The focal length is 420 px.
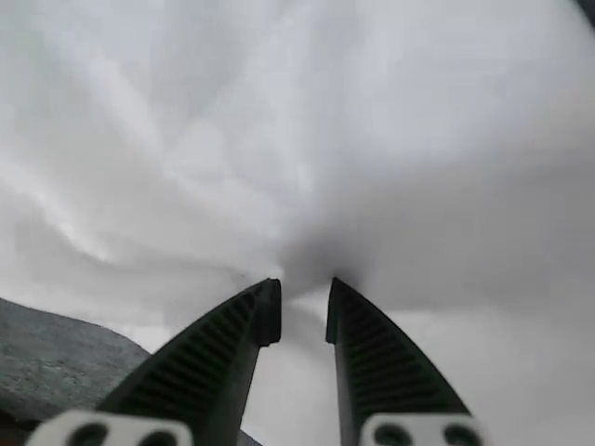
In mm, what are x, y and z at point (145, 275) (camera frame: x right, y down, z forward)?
(-55, 18, 143)

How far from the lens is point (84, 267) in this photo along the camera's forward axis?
14.5cm

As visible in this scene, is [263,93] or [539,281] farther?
[539,281]

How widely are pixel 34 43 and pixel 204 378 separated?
86 mm

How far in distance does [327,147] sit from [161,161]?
4.5cm

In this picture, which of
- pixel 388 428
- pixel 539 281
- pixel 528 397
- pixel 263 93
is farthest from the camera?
pixel 528 397

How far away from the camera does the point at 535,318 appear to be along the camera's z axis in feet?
0.413

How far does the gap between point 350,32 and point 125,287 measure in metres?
0.115

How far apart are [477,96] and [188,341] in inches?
3.33

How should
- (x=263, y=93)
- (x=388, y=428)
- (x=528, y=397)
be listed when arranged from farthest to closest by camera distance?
(x=528, y=397) → (x=263, y=93) → (x=388, y=428)

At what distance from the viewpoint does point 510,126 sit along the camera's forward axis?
0.298 feet

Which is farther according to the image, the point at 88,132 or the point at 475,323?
the point at 475,323

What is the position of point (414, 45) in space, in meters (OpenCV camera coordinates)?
(0.021, -0.035, 0.084)

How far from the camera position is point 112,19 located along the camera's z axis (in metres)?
0.091

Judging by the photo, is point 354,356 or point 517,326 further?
point 517,326

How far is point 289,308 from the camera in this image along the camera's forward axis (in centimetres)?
14.2

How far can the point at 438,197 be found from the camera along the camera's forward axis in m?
0.105

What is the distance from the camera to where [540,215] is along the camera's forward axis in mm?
103

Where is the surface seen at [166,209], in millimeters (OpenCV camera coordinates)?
(-41, -4, 123)

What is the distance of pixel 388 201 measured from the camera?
0.108 metres

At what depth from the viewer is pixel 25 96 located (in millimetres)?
106

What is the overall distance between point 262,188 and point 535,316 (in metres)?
0.089

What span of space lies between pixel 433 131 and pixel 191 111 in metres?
0.057
